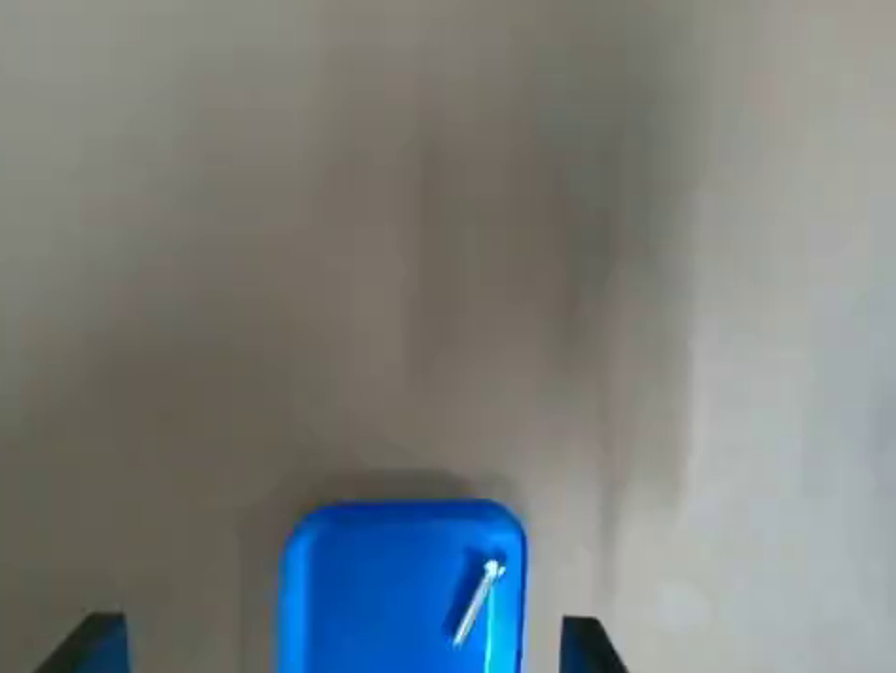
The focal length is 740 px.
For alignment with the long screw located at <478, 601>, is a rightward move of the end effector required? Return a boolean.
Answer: True
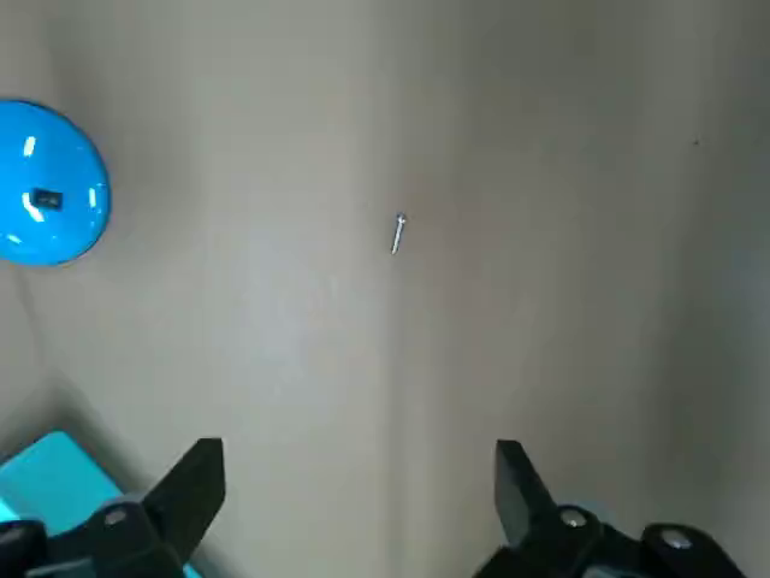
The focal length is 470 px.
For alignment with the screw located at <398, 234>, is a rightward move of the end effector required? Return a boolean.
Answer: True
